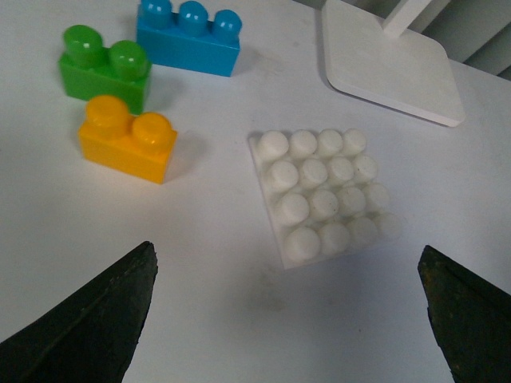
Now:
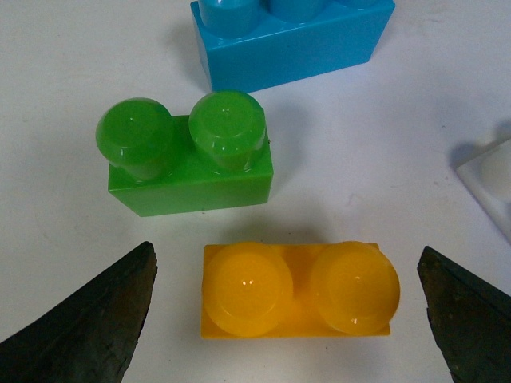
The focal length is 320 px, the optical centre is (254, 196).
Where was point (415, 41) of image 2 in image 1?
[260, 78]
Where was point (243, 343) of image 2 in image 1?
[98, 170]
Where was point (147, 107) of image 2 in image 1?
[93, 31]
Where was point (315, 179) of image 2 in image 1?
[173, 116]
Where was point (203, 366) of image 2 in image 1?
[71, 172]
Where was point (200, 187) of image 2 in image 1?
[105, 81]
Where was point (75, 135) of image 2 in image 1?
[44, 42]
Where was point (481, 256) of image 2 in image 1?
[241, 180]
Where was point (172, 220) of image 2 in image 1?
[84, 104]
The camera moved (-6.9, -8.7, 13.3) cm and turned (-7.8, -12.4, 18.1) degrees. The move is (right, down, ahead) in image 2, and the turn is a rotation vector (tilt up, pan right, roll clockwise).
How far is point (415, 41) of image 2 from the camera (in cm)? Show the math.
In image 1: (260, 78)
Lens distortion: small
Without the rotation = (260, 78) rotated by (7.8, 12.4, -18.1) degrees = (284, 17)
Disparity in x = 284 - 415 = -131 px
Pixels from centre = 284 - 254 = 30 px
Depth = (focal length × move right - pixels from centre × move ahead) / disparity = (320 × (-6.9) - 30 × 13.3) / (-131) = (-2208 - 399) / (-131) = -2607 / (-131) = 19.9 cm
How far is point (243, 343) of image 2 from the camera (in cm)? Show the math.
In image 1: (98, 170)
Lens distortion: small
Without the rotation = (98, 170) rotated by (7.8, 12.4, -18.1) degrees = (168, 166)
Disparity in y = 166 - 343 = -177 px
Pixels from centre = 166 - 196 = -30 px
Depth = (focal length × move down - pixels from centre × move ahead) / disparity = (320 × (-8.7) - (-30) × 13.3) / (-177) = (-2784 - (-399)) / (-177) = -2385 / (-177) = 13.5 cm
